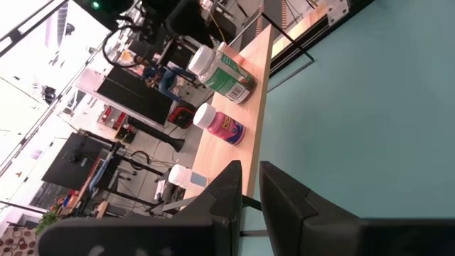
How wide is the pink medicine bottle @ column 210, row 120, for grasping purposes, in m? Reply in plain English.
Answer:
The pink medicine bottle @ column 210, row 120 is roughly 0.036 m across.
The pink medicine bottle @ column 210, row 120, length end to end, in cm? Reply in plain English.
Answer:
Measured along its longest side, the pink medicine bottle @ column 210, row 120 is about 8.6 cm.
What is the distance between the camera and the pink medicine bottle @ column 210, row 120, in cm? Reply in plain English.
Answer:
The pink medicine bottle @ column 210, row 120 is at a depth of 35.2 cm.
